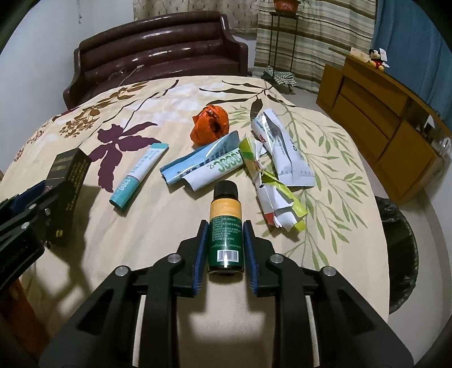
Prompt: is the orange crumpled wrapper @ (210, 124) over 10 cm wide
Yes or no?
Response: No

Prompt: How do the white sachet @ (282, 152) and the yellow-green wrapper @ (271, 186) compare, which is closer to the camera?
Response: The yellow-green wrapper

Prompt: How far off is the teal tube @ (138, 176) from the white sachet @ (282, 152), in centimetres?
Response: 14.0 cm

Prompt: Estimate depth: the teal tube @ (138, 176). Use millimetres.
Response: 152 mm

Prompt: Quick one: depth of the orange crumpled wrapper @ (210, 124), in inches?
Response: 6.6 in

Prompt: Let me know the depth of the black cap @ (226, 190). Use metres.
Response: 0.131 m

